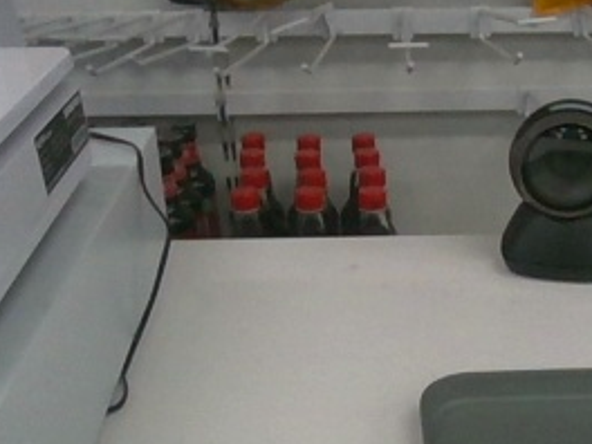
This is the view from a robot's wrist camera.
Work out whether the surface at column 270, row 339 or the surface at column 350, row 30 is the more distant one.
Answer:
the surface at column 350, row 30
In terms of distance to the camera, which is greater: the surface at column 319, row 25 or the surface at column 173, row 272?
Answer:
the surface at column 319, row 25
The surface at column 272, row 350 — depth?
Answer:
24.5 inches
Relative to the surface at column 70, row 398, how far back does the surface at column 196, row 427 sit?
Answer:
2.9 inches
